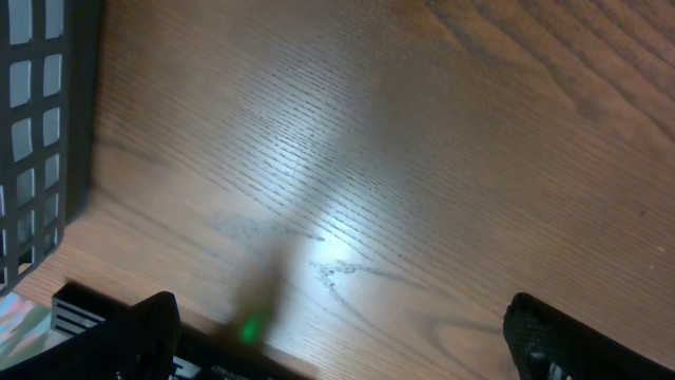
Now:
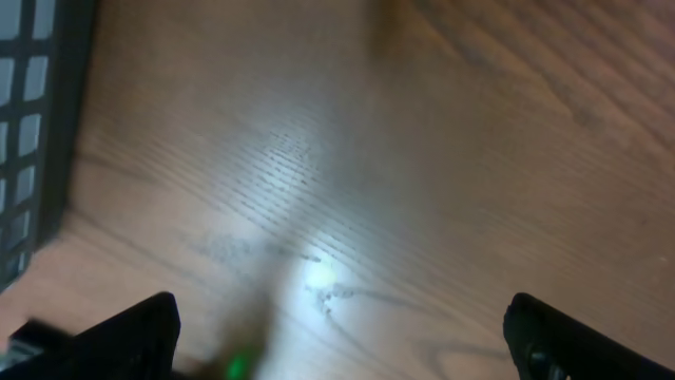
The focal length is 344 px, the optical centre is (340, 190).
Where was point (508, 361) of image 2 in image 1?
[501, 335]
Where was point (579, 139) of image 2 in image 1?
[581, 130]
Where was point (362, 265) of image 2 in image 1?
[363, 244]
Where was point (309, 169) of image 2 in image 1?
[312, 155]
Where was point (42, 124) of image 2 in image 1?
[62, 115]
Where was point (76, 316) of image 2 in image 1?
[109, 279]
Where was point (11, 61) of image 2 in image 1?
[28, 64]
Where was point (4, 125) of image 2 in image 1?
[28, 120]
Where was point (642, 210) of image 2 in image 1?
[642, 201]
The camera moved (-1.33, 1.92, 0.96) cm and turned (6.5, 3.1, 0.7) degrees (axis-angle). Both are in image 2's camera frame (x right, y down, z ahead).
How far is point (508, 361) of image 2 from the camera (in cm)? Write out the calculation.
In image 1: (501, 335)
Lens distortion: small
With the camera's turn undone = (501, 335) rotated by (-6.5, -3.1, -0.7) degrees = (489, 377)
Parallax in x = 489 - 508 = -19 px
Pixels from centre = 489 - 340 = 149 px
Depth = (focal length * move right - pixels from centre * move ahead) / parallax = (344 * (-1.33) - 149 * 0.96) / (-19) = (-457.52 - 143.04) / (-19) = -600.56 / (-19) = 31.6 cm
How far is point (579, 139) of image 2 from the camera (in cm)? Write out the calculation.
In image 1: (581, 130)
Lens distortion: small
With the camera's turn undone = (581, 130) rotated by (-6.5, -3.1, -0.7) degrees = (551, 168)
Parallax in y = 168 - 139 = 29 px
Pixels from centre = 168 - 190 = -22 px
Depth = (focal length * move down - pixels from centre * move ahead) / parallax = (344 * 1.92 - (-22) * 0.96) / 29 = (660.48 - (-21.12)) / 29 = 681.6 / 29 = 23.5 cm
